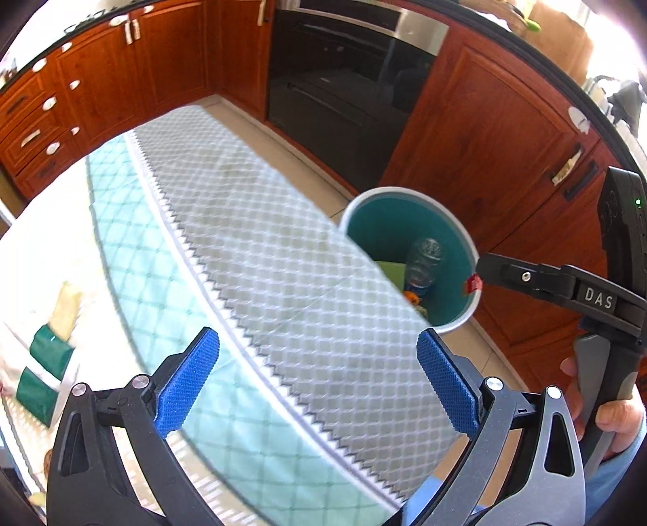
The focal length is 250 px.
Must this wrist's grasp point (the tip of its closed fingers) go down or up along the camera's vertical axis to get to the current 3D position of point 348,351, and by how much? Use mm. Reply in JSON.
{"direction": "down", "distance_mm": 36}

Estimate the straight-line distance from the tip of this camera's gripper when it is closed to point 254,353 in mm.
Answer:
76

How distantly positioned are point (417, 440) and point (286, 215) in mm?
244

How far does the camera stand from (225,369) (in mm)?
168

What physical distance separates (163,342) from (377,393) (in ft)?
0.590

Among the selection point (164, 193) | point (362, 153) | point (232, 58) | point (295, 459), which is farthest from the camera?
point (232, 58)

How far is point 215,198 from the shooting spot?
24.0 cm

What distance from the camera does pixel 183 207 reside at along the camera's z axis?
9.05 inches

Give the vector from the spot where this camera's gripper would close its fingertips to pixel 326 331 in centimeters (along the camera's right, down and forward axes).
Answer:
(0.8, 2.0, 6.4)

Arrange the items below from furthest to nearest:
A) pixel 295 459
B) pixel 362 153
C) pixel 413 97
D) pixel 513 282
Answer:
pixel 362 153 > pixel 413 97 > pixel 295 459 > pixel 513 282

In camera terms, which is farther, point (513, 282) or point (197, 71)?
point (197, 71)

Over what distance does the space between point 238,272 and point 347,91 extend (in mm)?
630

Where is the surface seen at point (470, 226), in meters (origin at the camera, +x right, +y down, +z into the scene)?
(0.391, -0.093, 0.541)

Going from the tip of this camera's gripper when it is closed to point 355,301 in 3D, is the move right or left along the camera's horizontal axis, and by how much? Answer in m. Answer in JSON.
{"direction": "right", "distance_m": 0.034}

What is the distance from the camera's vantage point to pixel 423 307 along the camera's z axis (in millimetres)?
445

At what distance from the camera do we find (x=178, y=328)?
0.177 meters

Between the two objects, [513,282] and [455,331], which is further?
[455,331]

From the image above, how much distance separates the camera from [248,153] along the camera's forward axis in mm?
278

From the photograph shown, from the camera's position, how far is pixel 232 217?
23.1cm

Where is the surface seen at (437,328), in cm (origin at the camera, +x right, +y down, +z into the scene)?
(14.6, 7.9, 26.8)

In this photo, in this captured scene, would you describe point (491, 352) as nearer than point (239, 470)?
No

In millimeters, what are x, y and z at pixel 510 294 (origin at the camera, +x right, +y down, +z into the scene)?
(537, 87, 532)

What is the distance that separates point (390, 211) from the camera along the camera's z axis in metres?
0.395

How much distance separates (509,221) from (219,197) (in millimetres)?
583

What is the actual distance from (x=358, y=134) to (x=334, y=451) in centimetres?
73.6

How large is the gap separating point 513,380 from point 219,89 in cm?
194.4

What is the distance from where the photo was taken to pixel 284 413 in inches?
6.27
